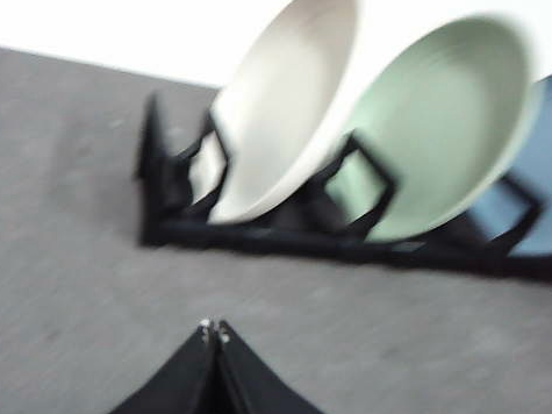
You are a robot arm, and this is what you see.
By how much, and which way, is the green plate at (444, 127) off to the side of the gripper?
Close to 0.197 meters right.
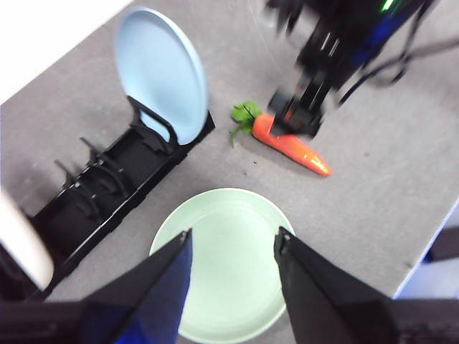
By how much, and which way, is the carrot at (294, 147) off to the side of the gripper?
Close to 0.088 meters right.
